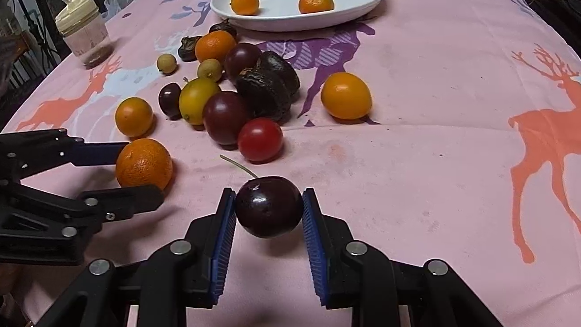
Using column numbers that increase to the right, is the column of the big orange at (145, 160) the bigger number compared with the red tomato at (261, 136)?
no
Coming at the big orange at (145, 160) from the side opposite the red tomato at (261, 136): is that the left or right in the camera image?
left
